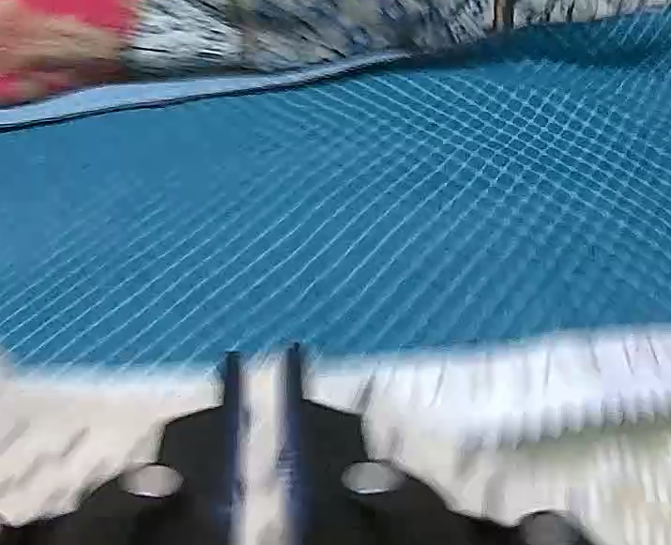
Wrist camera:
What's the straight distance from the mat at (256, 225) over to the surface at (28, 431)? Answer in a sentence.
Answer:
A string stretched from the mat at (256, 225) to the surface at (28, 431) would measure 164 mm.
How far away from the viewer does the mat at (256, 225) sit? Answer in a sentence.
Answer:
The distance between the lens and the mat at (256, 225) is 313 mm.
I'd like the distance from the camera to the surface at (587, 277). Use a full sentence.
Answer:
The distance from the camera to the surface at (587, 277) comes out to 276 mm.
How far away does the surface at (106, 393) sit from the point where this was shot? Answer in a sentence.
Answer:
The estimated depth of the surface at (106, 393) from the camera is 221 mm.
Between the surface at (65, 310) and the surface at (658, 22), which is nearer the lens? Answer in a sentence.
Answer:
Of the surface at (658, 22) and the surface at (65, 310), the shallower in depth is the surface at (65, 310).
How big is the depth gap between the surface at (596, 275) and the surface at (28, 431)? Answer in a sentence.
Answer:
In this image, the surface at (596, 275) is behind the surface at (28, 431) by roughly 75 mm.
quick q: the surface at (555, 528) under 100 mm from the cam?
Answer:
Yes
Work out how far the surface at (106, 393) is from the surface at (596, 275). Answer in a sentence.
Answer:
The distance of the surface at (106, 393) from the surface at (596, 275) is about 240 mm.
